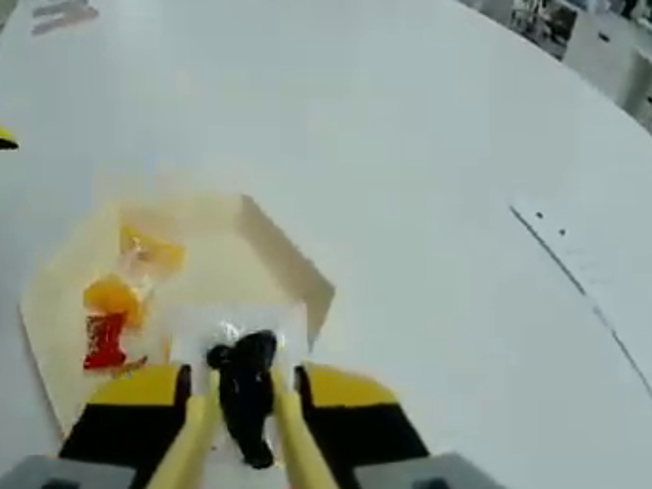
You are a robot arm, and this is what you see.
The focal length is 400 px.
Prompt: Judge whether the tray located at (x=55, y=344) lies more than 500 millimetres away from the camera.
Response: nope

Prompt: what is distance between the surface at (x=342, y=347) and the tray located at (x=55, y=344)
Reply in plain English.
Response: I'd say 204 millimetres.

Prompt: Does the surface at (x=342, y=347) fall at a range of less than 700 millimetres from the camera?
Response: yep

